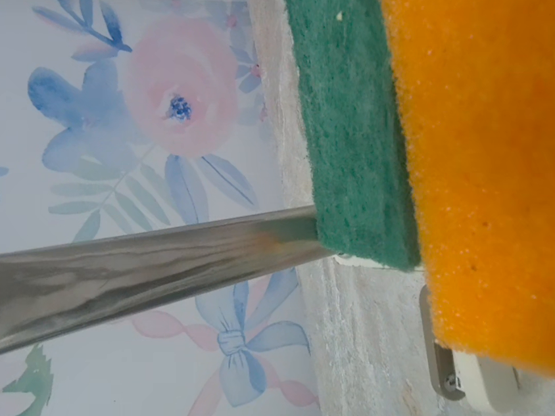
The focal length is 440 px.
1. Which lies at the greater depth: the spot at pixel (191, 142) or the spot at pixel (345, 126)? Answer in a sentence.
The farther one is the spot at pixel (191, 142).
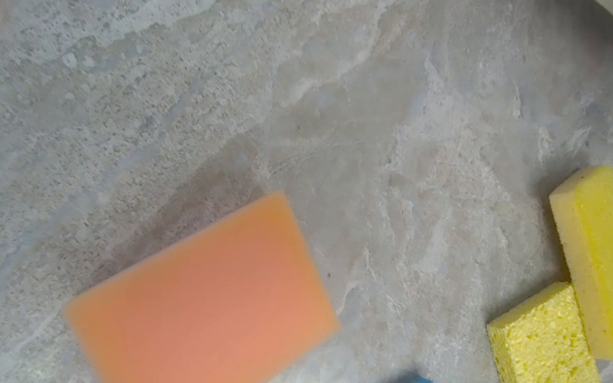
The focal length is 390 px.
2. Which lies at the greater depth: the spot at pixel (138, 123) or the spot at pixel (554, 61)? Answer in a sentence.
The farther one is the spot at pixel (554, 61).
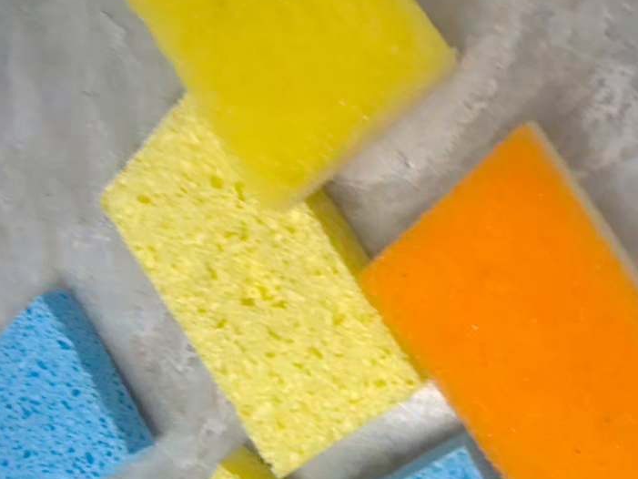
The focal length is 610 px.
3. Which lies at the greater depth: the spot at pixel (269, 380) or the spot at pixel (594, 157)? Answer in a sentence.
The farther one is the spot at pixel (269, 380).
